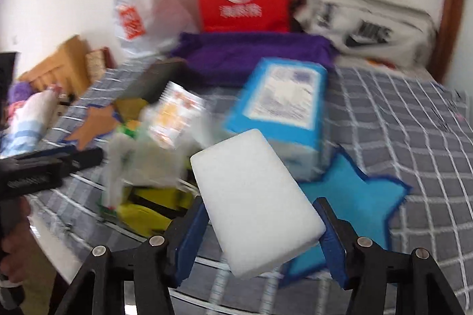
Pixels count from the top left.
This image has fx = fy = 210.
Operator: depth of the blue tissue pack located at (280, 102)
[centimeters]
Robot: About 20.6 centimeters.
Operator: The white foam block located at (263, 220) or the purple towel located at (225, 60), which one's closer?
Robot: The white foam block, by the look of it.
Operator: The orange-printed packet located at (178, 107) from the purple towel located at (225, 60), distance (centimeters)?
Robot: Close to 25.5 centimeters.
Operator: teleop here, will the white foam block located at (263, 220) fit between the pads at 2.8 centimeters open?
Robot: No
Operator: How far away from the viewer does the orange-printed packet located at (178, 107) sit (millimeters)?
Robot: That's 191 millimeters.
